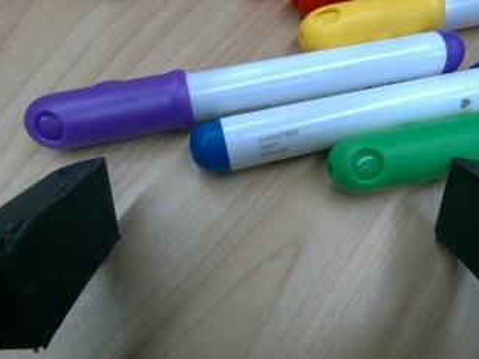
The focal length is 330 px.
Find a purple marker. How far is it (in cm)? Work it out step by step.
Position in the image: (114, 110)
Edge pixels: (25, 125), (463, 54)
Size in the image = √((463 - 25)² + (125 - 54)²) = 444 px
Real size ≈ 13.3 cm
Depth = focal length × real size / size in the image = 330 × 13.3 / 444 = 9.9 cm
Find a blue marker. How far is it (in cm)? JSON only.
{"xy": [237, 141], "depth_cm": 9.1}
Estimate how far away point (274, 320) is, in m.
0.09
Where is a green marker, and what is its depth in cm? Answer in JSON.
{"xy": [398, 156], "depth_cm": 8.8}
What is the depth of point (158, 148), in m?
0.10
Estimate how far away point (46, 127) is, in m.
0.09
